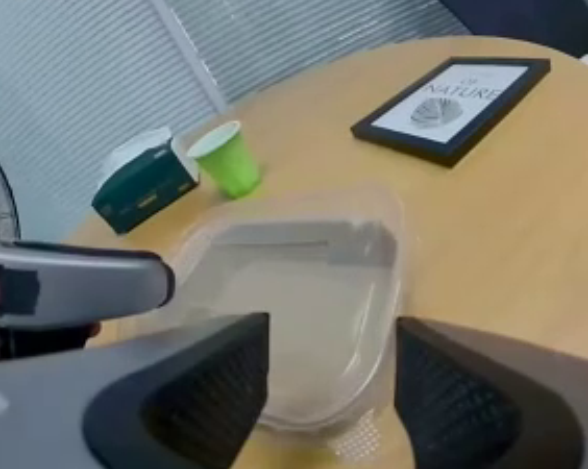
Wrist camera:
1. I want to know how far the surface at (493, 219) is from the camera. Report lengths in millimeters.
185
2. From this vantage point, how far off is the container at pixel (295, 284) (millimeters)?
214
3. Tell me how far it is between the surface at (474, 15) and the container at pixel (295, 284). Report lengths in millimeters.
862
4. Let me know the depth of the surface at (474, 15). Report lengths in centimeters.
61.5
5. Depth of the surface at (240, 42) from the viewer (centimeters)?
80.3
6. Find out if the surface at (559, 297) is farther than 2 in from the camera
Yes
